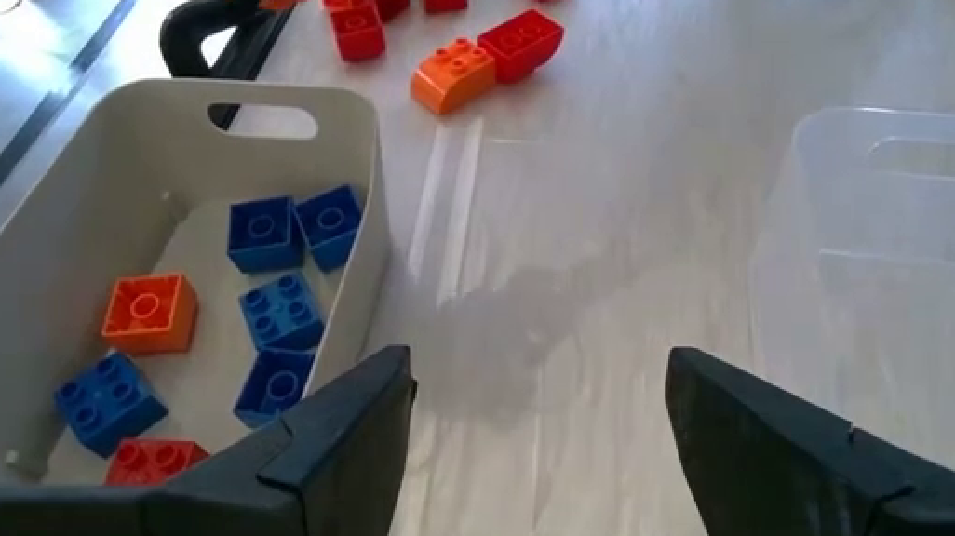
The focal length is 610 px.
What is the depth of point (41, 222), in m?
0.25
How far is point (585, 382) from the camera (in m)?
0.27
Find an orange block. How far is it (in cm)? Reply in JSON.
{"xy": [151, 315], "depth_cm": 27.8}
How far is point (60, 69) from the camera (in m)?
1.92
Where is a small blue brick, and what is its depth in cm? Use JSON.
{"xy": [105, 401], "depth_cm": 25.8}
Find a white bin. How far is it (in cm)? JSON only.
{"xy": [121, 214], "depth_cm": 29.7}
